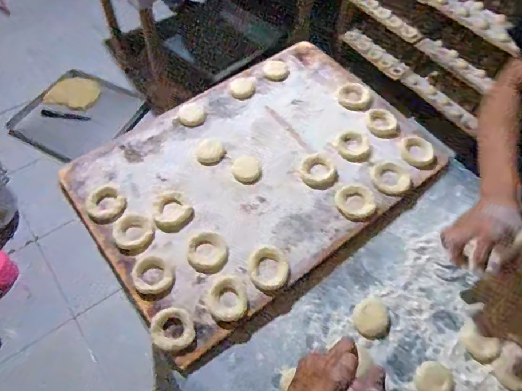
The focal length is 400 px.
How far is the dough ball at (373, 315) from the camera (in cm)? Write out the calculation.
Edges: (371, 296), (371, 339)
Actual span ≈ 6.5 cm
Apparent span = 339 - 296 = 43 px
Depth = focal length × actual span / apparent span = 400 × 6.5 / 43 = 60.5 cm
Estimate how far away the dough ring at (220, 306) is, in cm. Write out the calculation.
Edges: (226, 275), (226, 322)
Actual span ≈ 7.0 cm
Apparent span = 322 - 275 = 47 px
Depth = focal length × actual span / apparent span = 400 × 7.0 / 47 = 59.6 cm
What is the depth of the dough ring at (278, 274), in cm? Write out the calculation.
Edges: (267, 245), (267, 292)
Actual span ≈ 7.3 cm
Apparent span = 292 - 245 = 47 px
Depth = focal length × actual span / apparent span = 400 × 7.3 / 47 = 62.1 cm
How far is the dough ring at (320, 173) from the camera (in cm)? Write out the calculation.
Edges: (298, 170), (337, 170)
Actual span ≈ 6.8 cm
Apparent span = 337 - 298 = 39 px
Depth = focal length × actual span / apparent span = 400 × 6.8 / 39 = 69.7 cm
